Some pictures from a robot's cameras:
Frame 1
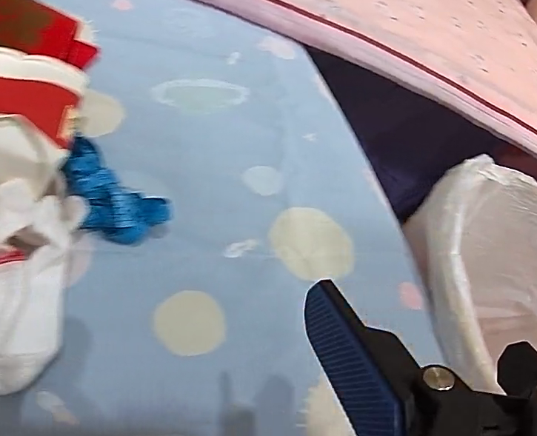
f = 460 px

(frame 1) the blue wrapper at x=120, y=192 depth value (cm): 22
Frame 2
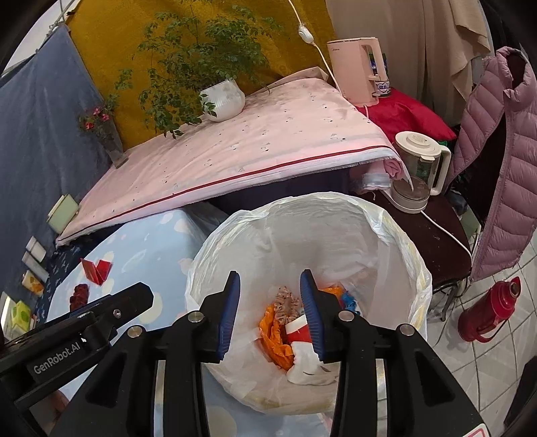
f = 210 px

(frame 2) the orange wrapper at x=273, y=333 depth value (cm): 30
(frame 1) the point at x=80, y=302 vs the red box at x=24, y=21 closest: point at x=80, y=302
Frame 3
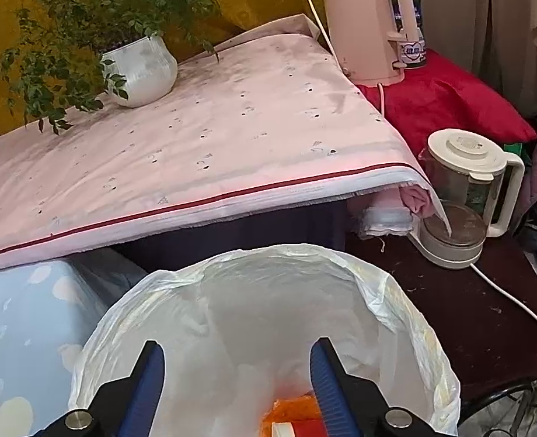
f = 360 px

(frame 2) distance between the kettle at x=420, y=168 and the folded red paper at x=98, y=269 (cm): 82
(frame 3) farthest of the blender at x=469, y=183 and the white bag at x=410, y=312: blender
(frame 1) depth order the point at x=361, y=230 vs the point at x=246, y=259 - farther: point at x=361, y=230
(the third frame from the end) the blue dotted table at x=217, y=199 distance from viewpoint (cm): 26
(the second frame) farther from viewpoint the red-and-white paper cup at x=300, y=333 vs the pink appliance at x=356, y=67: pink appliance
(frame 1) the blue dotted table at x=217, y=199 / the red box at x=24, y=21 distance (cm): 17
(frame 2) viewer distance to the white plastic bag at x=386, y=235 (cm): 20
